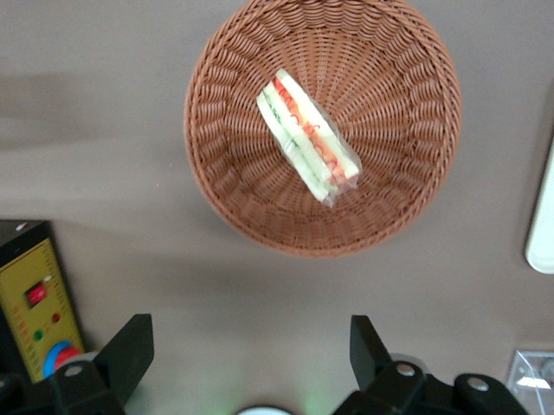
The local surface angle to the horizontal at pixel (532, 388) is 7°.
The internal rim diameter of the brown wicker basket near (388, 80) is 27.5 cm.
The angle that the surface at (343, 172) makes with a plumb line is 63°.
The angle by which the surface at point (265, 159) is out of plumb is 81°.
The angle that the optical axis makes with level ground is 68°.
